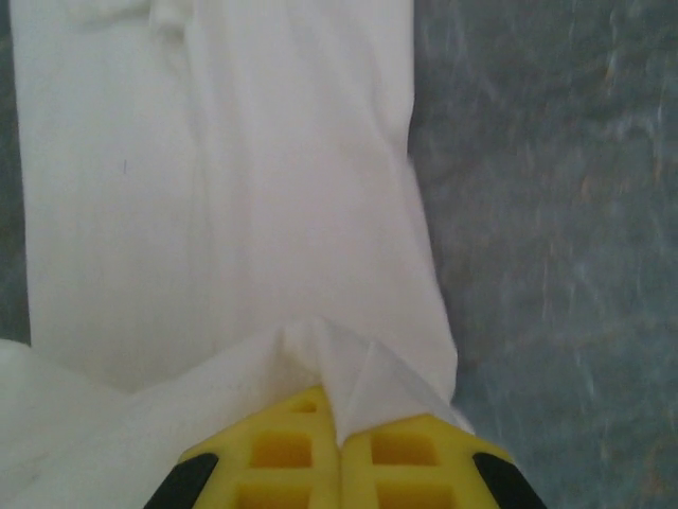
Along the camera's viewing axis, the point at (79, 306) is 234mm out.
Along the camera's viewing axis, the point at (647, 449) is 186mm out.
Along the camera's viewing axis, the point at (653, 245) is 185mm out.
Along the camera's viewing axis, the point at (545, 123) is 193mm out.
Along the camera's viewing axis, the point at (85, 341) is 233mm out.
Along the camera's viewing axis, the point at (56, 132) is 236mm out.
